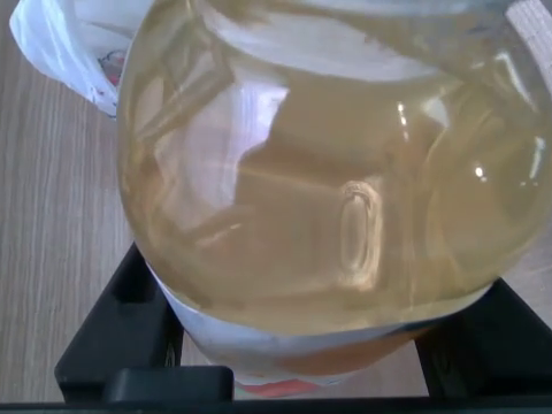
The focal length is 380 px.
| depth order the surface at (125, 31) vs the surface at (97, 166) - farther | The surface at (125, 31) |
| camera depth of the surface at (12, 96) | 30.8 centimeters |
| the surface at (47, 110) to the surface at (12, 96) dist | 2.9 centimeters |
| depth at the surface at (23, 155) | 29.3 centimeters |
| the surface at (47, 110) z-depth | 32.1 centimeters |
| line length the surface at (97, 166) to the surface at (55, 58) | 9.9 centimeters |
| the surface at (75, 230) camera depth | 29.2 centimeters |
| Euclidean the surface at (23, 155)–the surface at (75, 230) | 7.5 centimeters |
